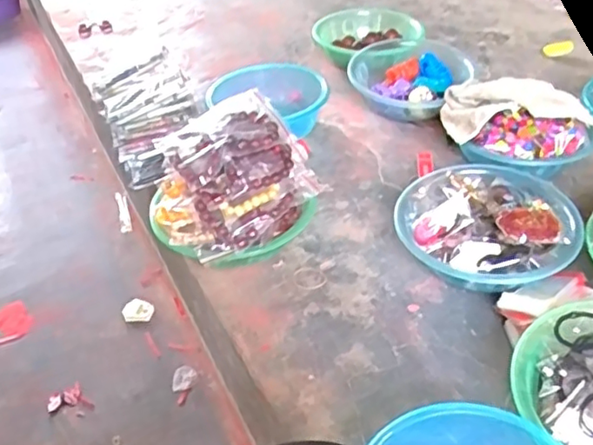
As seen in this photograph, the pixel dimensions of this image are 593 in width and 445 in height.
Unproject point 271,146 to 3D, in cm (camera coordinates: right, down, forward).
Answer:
(-3.3, -10.1, 81.0)

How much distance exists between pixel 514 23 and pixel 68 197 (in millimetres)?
1106

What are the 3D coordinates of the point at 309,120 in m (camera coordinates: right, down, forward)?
(0.024, -0.182, 1.089)

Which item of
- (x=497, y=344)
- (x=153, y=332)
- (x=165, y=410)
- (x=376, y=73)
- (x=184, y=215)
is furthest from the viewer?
(x=376, y=73)

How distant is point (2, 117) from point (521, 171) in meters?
1.326

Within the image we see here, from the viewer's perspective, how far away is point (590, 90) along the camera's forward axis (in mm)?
1052

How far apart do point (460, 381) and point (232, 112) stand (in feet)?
1.494

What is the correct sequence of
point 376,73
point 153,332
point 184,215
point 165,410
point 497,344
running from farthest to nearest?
1. point 376,73
2. point 153,332
3. point 165,410
4. point 184,215
5. point 497,344

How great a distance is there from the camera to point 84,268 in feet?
3.773

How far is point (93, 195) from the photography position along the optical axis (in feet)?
4.337

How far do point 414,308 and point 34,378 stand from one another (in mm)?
609

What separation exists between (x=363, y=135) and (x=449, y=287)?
389 millimetres

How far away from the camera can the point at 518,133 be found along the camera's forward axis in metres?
0.936

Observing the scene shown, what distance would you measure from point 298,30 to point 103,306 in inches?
31.49

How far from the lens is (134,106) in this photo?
107.3 centimetres

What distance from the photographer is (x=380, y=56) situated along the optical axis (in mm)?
1200

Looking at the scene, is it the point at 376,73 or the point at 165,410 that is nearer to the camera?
the point at 165,410

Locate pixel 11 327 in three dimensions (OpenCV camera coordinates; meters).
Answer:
(-0.490, 0.180, 1.050)

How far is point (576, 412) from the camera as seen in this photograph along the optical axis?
1.969 feet

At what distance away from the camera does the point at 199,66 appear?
1.338m

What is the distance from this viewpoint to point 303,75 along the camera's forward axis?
47.17 inches

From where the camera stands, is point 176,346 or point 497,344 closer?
point 497,344

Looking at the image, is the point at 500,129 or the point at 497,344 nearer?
the point at 497,344
